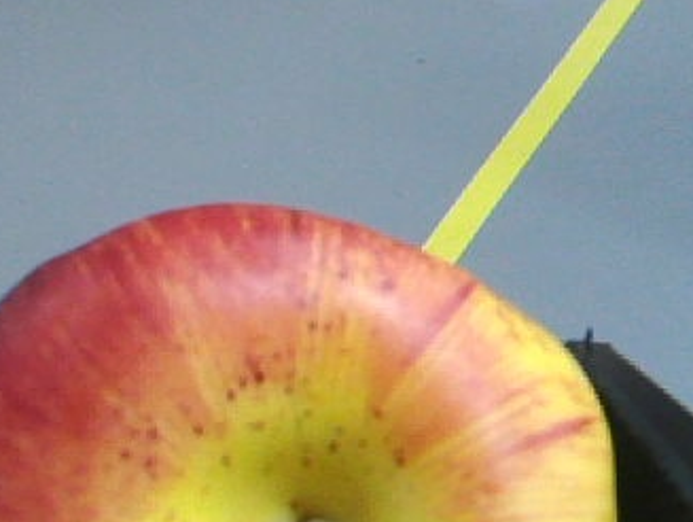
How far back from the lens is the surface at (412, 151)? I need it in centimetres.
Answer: 168.8 cm
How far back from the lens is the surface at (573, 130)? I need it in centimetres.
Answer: 168.7 cm
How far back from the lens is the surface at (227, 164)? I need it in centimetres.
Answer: 171.0 cm
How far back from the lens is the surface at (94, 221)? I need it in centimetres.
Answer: 165.1 cm
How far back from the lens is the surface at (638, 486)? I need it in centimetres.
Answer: 9.8 cm
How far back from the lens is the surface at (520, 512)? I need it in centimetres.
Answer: 9.4 cm
